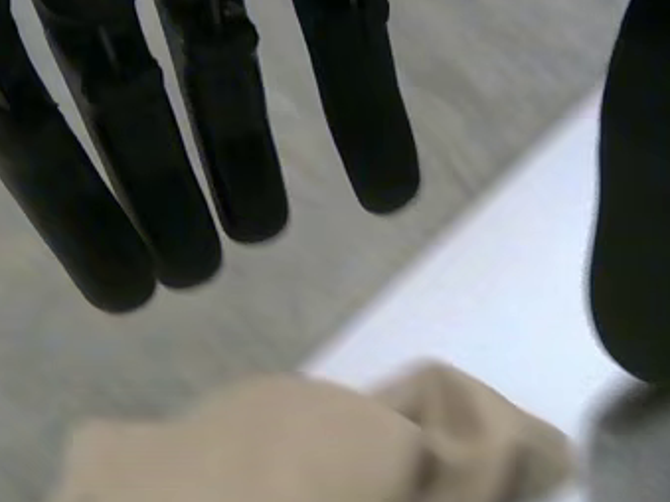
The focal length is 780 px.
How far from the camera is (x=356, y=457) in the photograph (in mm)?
290

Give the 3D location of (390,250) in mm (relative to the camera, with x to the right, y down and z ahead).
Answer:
(49, 0, 691)

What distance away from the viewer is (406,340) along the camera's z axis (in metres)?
0.615

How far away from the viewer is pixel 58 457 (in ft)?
1.998

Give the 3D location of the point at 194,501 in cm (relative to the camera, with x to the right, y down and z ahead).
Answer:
(-5.7, 10.1, 30.4)

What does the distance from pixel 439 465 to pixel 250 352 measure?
0.389m

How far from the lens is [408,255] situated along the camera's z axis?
70.0cm

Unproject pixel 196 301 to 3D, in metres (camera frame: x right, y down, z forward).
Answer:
(-0.114, 0.042, 0.638)

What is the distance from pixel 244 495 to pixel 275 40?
0.424 meters

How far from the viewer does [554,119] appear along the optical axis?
0.732m

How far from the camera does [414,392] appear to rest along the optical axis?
12.94 inches

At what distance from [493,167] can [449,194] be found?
50 millimetres

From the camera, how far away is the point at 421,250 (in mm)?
703

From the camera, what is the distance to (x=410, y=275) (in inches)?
27.01

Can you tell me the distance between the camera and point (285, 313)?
0.666 metres

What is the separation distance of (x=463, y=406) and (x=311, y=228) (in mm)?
366
